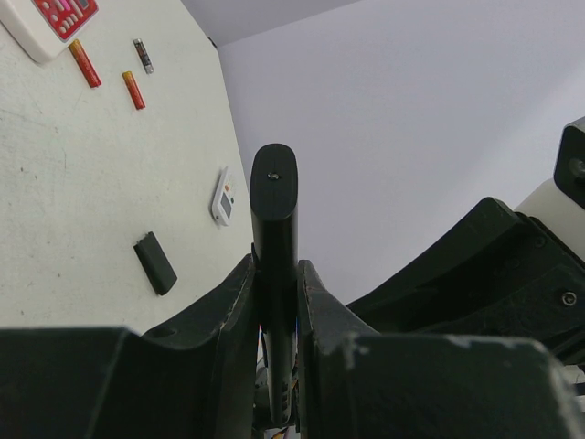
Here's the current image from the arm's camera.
[INFO] far object the small black slab at (156,263) vs the red-and-white remote at (55,18): the small black slab
[INFO] distance camera to the spot at pixel (534,30): 0.78 m
[INFO] nearer of the spot at pixel (538,226) and the spot at pixel (127,90): the spot at pixel (538,226)
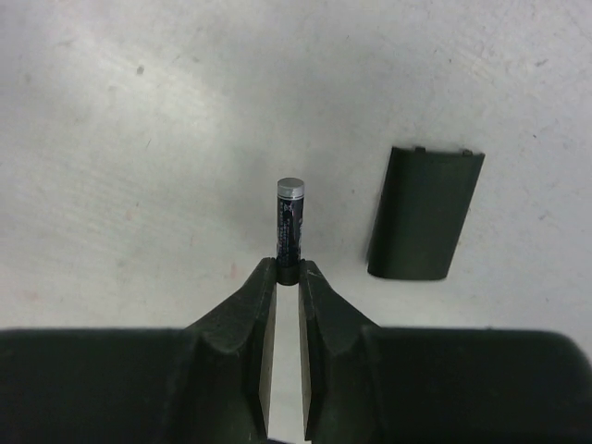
[INFO] far object the spot at pixel (507,242) vs the spot at pixel (571,130): the spot at pixel (507,242)
[INFO] distance camera to the spot at pixel (92,138): 0.14 m
[INFO] nearer of the spot at pixel (147,220) and the clamped battery at (289,220): the clamped battery at (289,220)
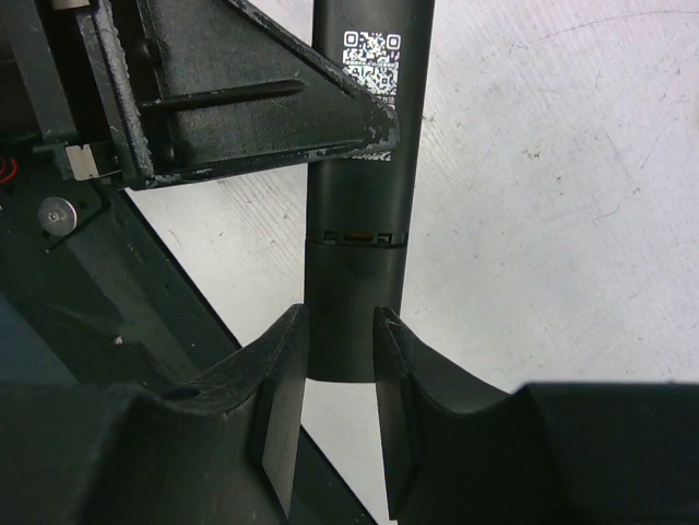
[INFO] far object the spot at pixel (393,203) vs the spot at pixel (464,165): the spot at pixel (464,165)
[INFO] distance camera to the remote at (358,197): 0.15 m
[INFO] nearer of the spot at pixel (480,463) and the spot at pixel (360,453): the spot at pixel (480,463)
